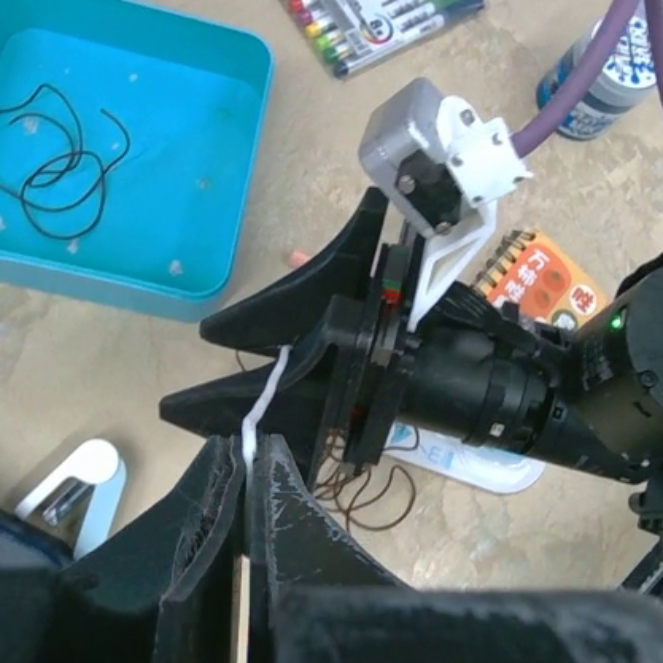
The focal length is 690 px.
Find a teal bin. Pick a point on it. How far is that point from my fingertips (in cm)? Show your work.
Where the fingertips would meet: at (250, 449), depth ≈ 14.8 cm
Teal bin: at (166, 69), depth ≈ 48.4 cm
Ahead = object depth - fingertip depth = 48.4 - 14.8 = 33.6 cm
Right of the fingertips ≈ -7.8 cm
Down from the fingertips ≈ -21.3 cm
Straight-line distance = √(ahead² + right² + down²) = √(33.6² + (-7.8)² + (-21.3)²) = 40.5 cm
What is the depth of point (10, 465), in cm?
41.3
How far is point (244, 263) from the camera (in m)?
0.47
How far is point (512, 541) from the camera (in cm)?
45.7
